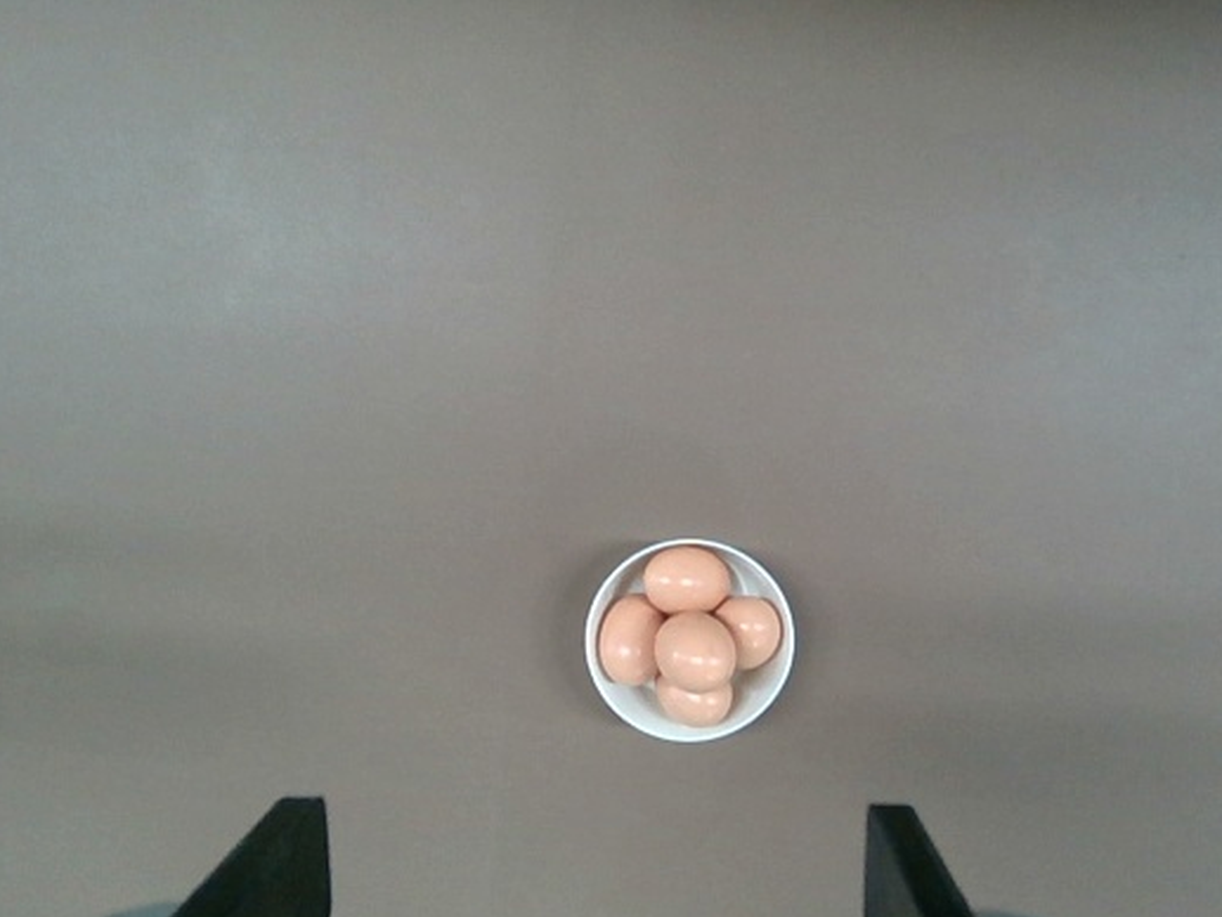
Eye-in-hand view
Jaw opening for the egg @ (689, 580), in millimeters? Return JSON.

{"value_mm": 49}

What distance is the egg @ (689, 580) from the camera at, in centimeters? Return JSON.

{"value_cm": 52.1}

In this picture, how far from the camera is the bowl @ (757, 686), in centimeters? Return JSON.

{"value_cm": 53.8}

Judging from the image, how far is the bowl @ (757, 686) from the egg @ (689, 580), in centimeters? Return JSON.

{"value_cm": 7.8}

